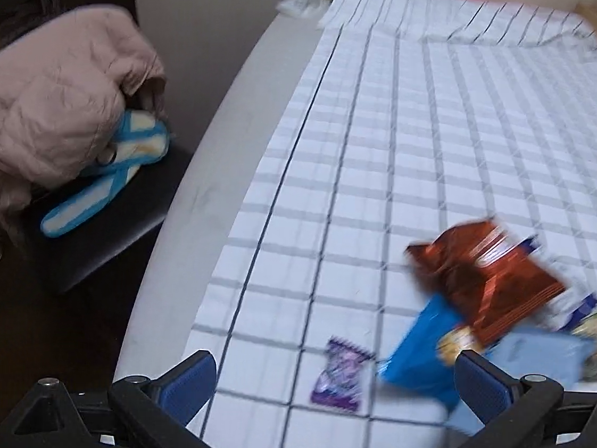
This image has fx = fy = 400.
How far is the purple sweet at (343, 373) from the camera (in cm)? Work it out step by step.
True span ≈ 4.2 cm
Edges: (333, 408), (353, 343)
Span in the image = √((353 − 333)² + (408 − 343)²) = 68 px
Distance = focal length × true span / span in the image = 400 × 4.2 / 68 = 24.7 cm
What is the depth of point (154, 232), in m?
0.721
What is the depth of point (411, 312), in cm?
27.1
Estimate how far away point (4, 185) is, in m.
0.626
